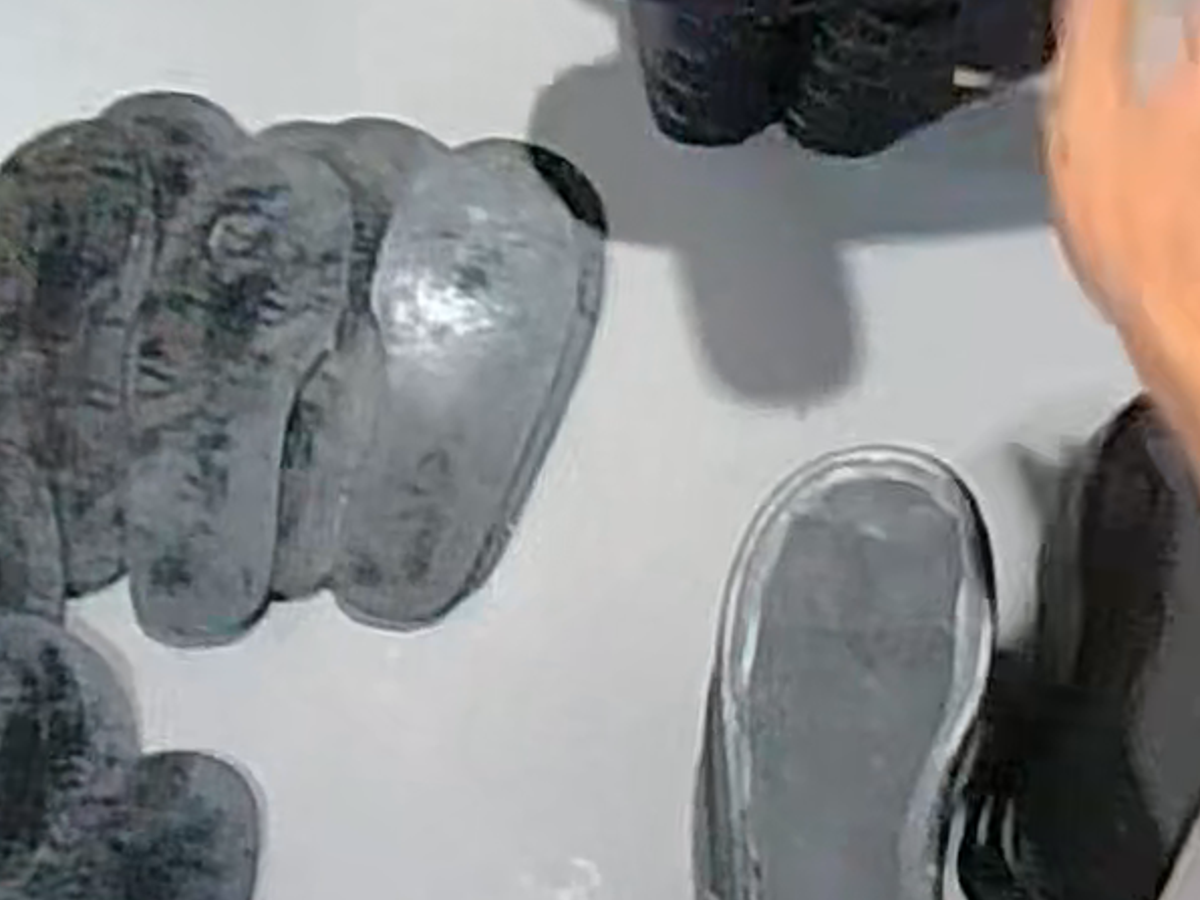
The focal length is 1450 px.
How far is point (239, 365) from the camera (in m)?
0.710
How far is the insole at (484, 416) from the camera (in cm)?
70.3
